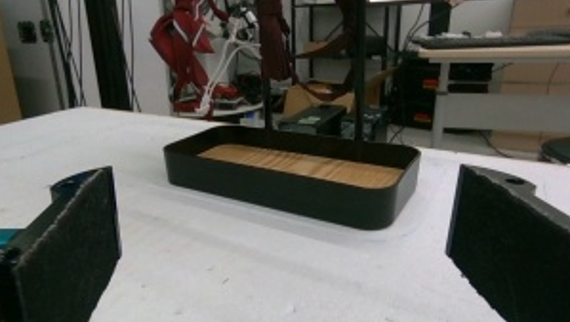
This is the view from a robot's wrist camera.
1. Which one is farther, camera-wise: the surface at <145, 2> or the surface at <286, 225>?
the surface at <145, 2>
2. Which one is farther, camera-wise: the surface at <31, 290> or the tray at pixel <290, 174>?
the tray at pixel <290, 174>
3. Which one is farther, camera-wise: the surface at <532, 92> or the surface at <328, 187>?
the surface at <532, 92>
4. Depth estimate for the surface at <346, 157>, please. In inches, please.
14.6 inches
5. Along the viewing direction, how far away is the surface at <325, 162> in inches?
14.4 inches
